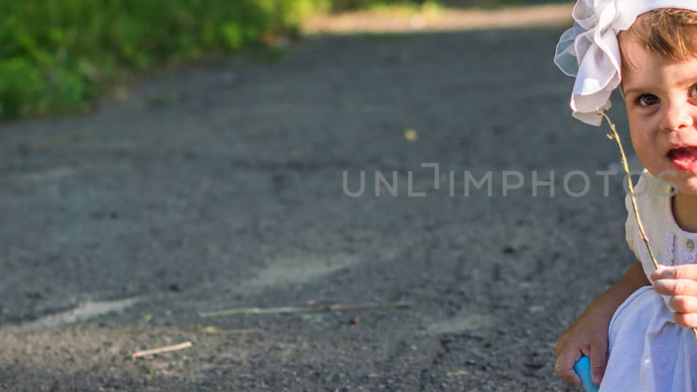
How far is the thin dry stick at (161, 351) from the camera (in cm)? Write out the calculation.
Endpoints: (131, 356), (192, 344)
True size ≈ 16.0 cm
Apparent size = √((192 - 131)² + (356 - 344)²) = 62 px
Focal length ≈ 1320 px
Distance = focal length · true size / apparent size = 1320 · 16.0 / 62 = 340.6 cm
